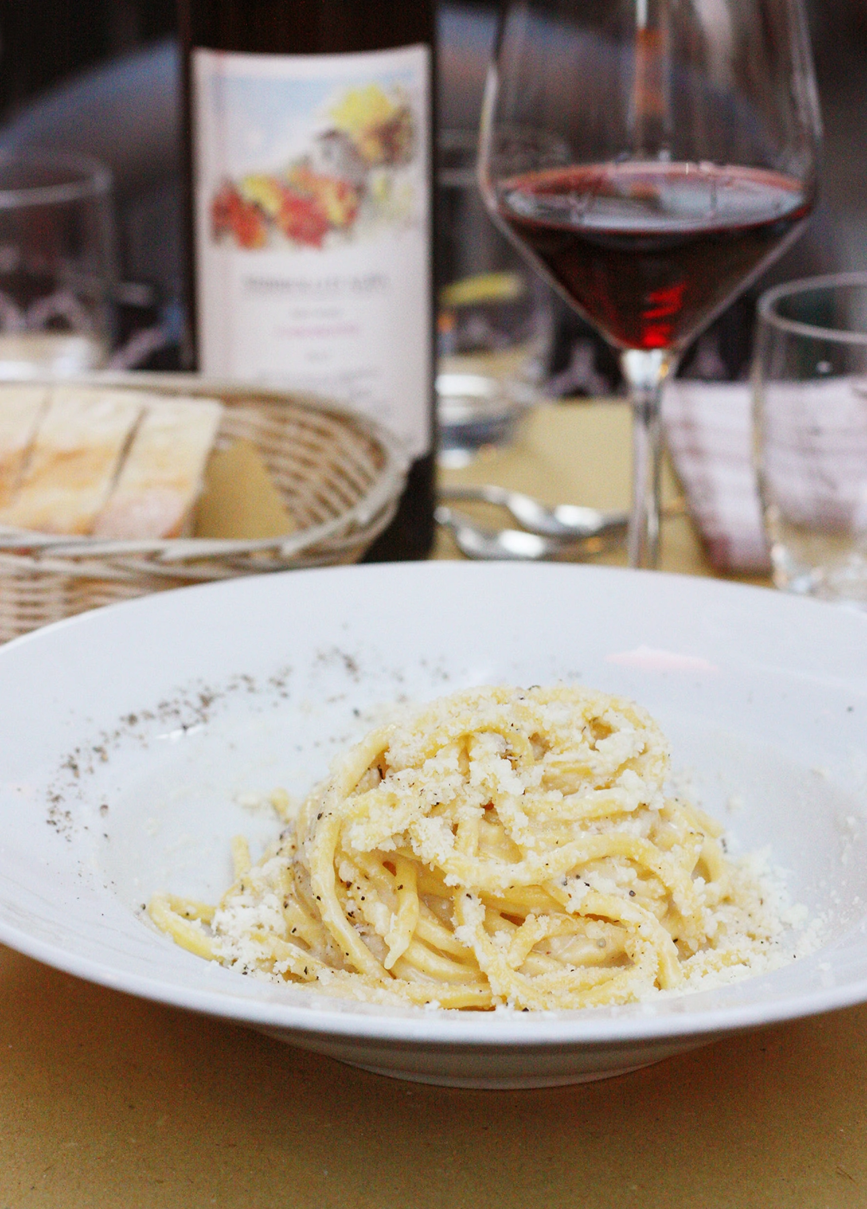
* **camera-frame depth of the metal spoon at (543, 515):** 28.8 in
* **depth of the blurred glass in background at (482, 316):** 34.7 in
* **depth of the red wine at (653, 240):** 23.2 in
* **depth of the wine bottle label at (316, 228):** 25.8 in
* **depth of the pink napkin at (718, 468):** 28.6 in
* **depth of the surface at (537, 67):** 23.5 in
